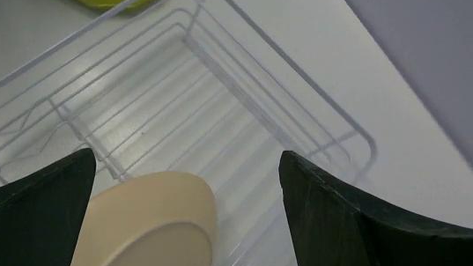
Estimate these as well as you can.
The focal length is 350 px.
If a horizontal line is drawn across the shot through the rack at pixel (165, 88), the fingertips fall below it.
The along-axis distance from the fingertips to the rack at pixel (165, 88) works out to 24 centimeters.
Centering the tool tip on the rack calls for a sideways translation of 4 centimeters to the left.
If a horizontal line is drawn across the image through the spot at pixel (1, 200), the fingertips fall above it.
